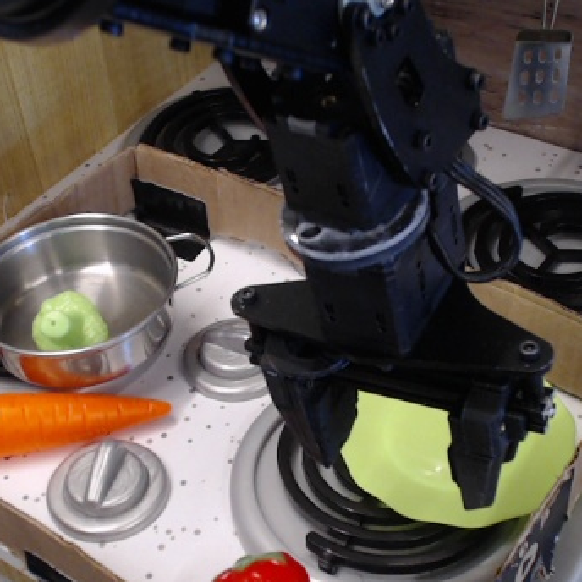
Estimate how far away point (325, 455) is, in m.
0.351
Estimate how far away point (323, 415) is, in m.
0.343
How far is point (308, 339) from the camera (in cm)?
30.7
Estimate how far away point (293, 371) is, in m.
0.323
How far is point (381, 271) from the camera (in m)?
0.267
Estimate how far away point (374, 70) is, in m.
0.220
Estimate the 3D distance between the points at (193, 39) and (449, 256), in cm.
13.2
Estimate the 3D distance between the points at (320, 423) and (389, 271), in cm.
8.8
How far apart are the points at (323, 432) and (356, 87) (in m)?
0.134
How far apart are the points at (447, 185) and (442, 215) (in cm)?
0.9
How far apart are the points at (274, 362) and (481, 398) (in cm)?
6.7
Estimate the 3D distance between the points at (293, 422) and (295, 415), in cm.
0.5
